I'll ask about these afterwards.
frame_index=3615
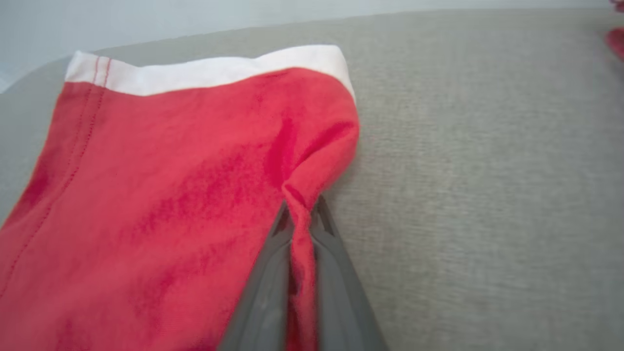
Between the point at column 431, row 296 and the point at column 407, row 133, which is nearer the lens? The point at column 431, row 296
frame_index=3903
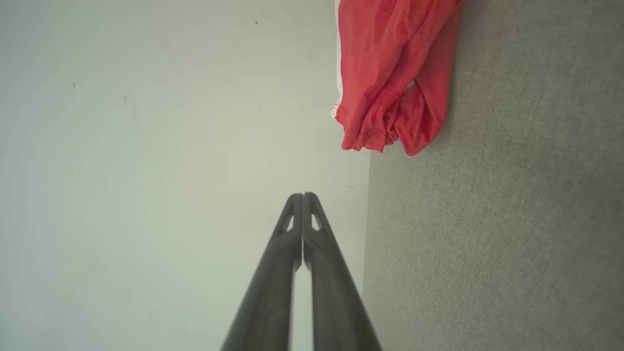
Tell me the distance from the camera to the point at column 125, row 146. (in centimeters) 44.8 centimeters
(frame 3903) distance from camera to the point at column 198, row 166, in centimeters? 47.4 centimeters
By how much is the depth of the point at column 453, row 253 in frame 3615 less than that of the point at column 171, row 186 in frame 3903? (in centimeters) 38.4 centimeters
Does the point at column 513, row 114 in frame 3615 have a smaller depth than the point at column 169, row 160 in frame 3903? Yes
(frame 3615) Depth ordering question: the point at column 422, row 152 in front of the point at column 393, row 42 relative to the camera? Yes
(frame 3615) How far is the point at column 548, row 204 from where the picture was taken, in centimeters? 9.8 centimeters
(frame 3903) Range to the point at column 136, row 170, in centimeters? 46.4 centimeters
